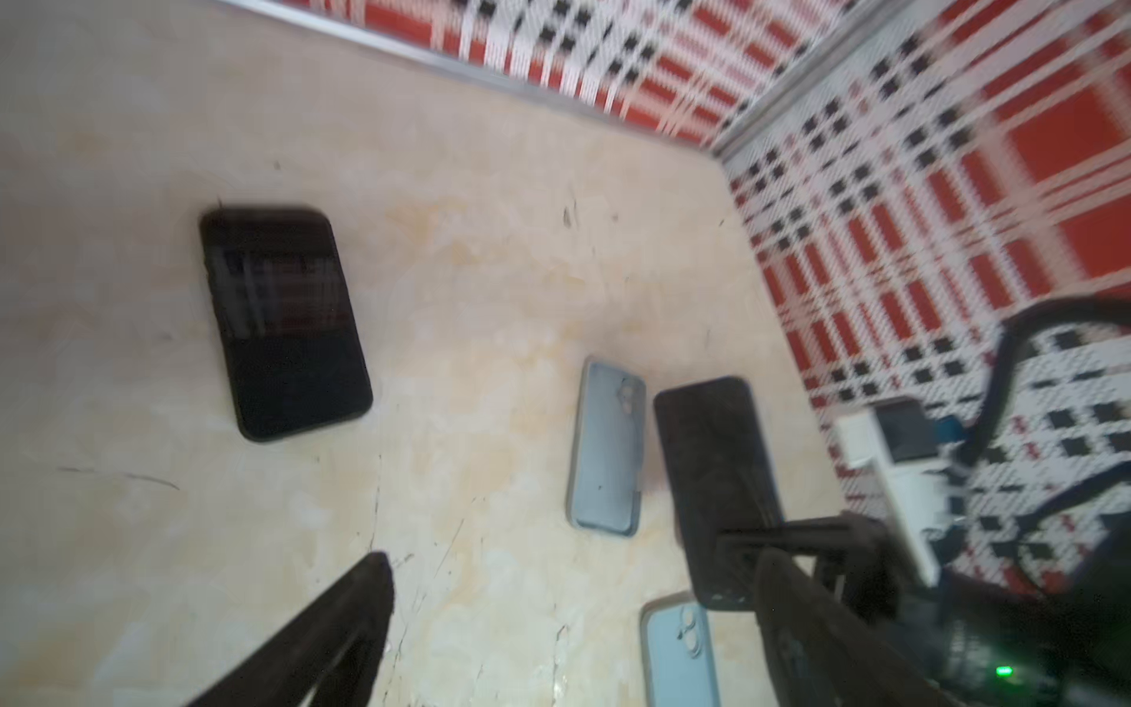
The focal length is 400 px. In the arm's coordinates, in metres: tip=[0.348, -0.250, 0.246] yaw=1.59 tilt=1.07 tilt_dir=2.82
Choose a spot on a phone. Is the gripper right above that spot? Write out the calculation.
Phone: at (277, 281)
Going straight down, the gripper lands at: (392, 584)
Gap right in the picture ~ -0.113 m
Gap up in the picture ~ 0.169 m
Picture right, in the arm's axes = (cos(yaw), sin(yaw)) = (cos(1.59), sin(1.59)) = (-0.019, 1.000)
Picture up, in the arm's axes = (-sin(yaw), cos(yaw)) = (-1.000, -0.019)
Move = gap right * picture right + gap up * picture up = -0.113 * (-0.019, 1.000) + 0.169 * (-1.000, -0.019) = (-0.167, -0.116) m
New position = tip + move = (0.348, -0.250) + (-0.167, -0.116) = (0.181, -0.366) m
Length of the move = sqrt((-0.167)**2 + (-0.116)**2) = 0.203 m
Lined up (within 0.02 m)? 0.203 >= 0.02, so no
